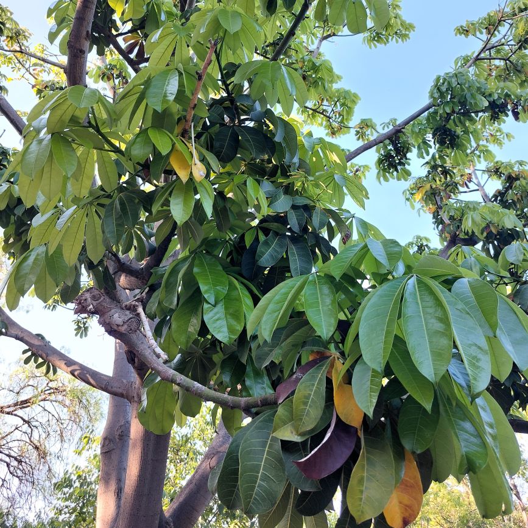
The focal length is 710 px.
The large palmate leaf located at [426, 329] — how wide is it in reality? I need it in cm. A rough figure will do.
8
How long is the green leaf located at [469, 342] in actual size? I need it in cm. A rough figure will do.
18
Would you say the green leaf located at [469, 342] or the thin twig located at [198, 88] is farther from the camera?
thin twig
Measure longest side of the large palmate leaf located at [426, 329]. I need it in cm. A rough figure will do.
17
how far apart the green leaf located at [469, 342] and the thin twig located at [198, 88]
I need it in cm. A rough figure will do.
90
